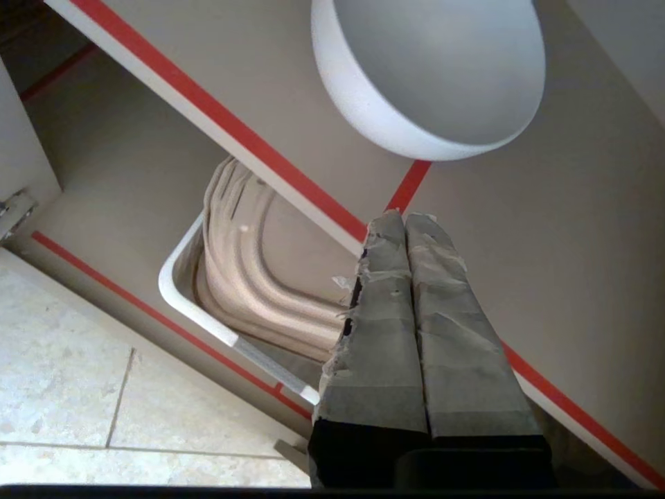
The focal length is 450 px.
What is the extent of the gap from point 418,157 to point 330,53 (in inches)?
2.36

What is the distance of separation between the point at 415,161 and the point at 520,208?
0.08 meters

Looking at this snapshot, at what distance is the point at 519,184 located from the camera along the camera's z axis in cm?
27.6

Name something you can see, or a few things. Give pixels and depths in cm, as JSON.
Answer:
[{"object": "dish", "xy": [428, 76], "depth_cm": 22.8}]

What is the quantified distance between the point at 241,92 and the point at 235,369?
1.382 feet

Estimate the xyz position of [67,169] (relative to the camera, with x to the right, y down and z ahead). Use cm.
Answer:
(-31.3, -9.5, 56.1)

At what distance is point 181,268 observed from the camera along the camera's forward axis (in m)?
0.40

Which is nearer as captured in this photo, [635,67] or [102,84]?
[635,67]

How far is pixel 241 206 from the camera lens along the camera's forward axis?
1.005 feet

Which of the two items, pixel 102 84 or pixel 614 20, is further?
pixel 102 84

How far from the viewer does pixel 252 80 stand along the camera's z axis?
21.1 cm

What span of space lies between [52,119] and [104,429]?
15.24 inches

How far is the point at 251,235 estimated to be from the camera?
0.993 feet

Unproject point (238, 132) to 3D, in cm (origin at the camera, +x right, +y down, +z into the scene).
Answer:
(-4.2, -5.3, 20.8)

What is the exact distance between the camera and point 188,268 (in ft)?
1.31

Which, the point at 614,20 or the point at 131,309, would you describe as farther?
the point at 131,309

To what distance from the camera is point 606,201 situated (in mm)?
309

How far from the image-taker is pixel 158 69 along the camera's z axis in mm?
198
